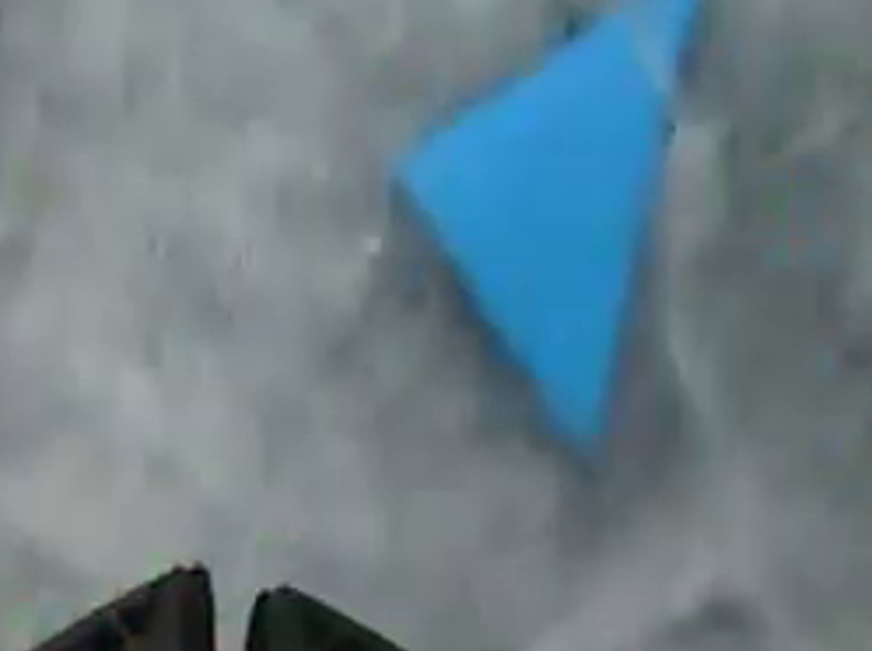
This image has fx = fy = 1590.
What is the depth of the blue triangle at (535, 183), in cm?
15.1
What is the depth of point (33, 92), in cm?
15.9
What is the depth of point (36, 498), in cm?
16.5
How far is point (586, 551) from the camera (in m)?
0.167
